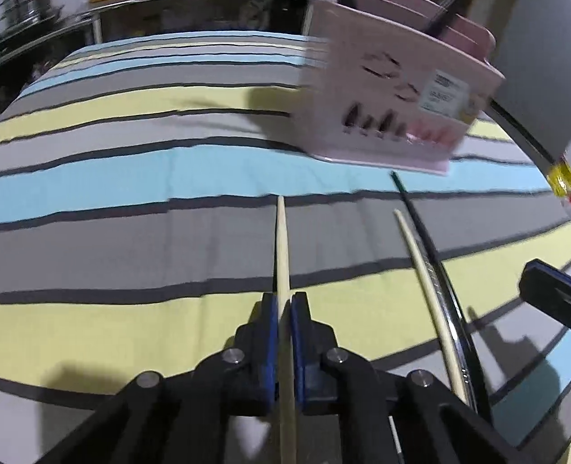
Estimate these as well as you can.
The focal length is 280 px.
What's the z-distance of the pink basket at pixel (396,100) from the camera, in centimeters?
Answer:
I'd say 16.2 cm.
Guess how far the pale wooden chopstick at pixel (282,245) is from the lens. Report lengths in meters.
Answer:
Its depth is about 0.145 m.
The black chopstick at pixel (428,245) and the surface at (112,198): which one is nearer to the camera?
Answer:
The surface at (112,198), it seems.
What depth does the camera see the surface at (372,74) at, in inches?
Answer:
Approximately 5.7 in.
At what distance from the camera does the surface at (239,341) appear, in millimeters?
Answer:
Around 89 mm.
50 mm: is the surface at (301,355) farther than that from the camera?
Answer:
yes
